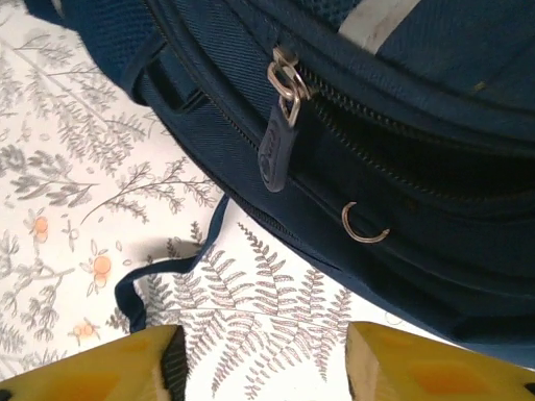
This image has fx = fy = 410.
(1) Would moving the gripper 3 inches in its pointing direction leave it still before the loose dark strap at pixel (157, 271)? (yes/no)
Solution: Yes.
(2) What left-right shift would put the TCP in line with the loose dark strap at pixel (157, 271)?
Solution: Roughly 2.3 inches to the left.
